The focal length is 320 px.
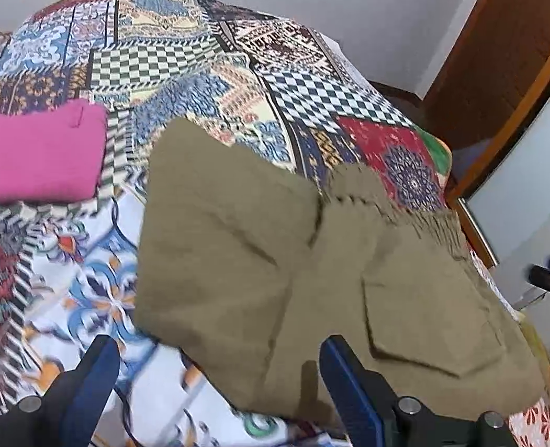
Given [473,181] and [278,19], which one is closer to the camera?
[278,19]

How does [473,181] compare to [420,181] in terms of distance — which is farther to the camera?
[473,181]

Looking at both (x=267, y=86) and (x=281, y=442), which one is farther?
(x=267, y=86)

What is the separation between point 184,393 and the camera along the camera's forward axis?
139 mm

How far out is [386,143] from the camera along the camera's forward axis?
396mm

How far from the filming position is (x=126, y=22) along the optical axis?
436 mm

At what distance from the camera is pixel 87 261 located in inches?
7.23

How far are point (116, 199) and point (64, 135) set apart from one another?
13.6 cm

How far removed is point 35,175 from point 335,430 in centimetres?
30.3

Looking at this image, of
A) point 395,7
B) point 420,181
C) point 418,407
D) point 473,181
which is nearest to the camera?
point 418,407

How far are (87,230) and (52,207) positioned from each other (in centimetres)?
5.1

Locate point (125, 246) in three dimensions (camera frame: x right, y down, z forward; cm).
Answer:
(-10.2, 1.4, 20.4)

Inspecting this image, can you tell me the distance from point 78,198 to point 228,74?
0.22 meters

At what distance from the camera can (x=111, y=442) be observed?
11.5 centimetres

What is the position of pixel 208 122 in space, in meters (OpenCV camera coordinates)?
(-0.061, -0.098, 0.295)

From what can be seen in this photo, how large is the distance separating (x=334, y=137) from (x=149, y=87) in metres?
0.26

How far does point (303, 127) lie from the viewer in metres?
0.33

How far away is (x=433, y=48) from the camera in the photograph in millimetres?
1850

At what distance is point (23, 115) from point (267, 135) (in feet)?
0.98

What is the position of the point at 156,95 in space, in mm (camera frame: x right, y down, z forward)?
(-139, -161, 355)

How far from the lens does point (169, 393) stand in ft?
0.45

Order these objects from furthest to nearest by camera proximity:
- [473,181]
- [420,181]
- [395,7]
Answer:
[395,7] > [473,181] > [420,181]

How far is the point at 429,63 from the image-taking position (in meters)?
1.97
